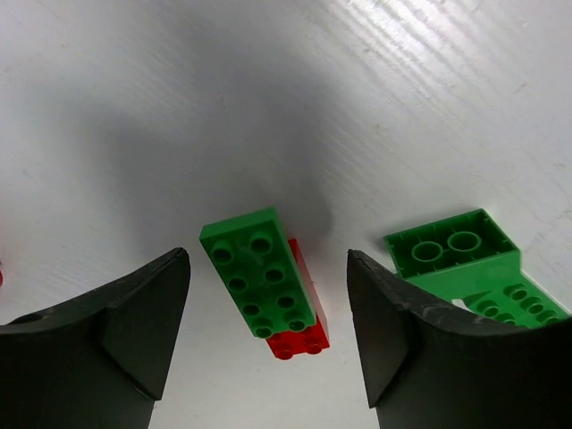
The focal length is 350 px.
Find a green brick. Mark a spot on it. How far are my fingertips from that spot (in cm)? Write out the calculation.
Where the fingertips would meet: at (266, 257), depth ≈ 14.9 cm
Green brick: at (247, 249), depth ≈ 14.1 cm
Forward = object depth - fingertip depth = 14.1 - 14.9 = -0.8 cm
Right of the fingertips ≈ -0.8 cm
Down from the fingertips ≈ -0.4 cm
Straight-line distance = √(forward² + right² + down²) = √((-0.8)² + (-0.8)² + (-0.4)²) = 1.2 cm
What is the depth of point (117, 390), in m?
0.085
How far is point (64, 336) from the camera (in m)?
0.064
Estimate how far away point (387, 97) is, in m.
0.136
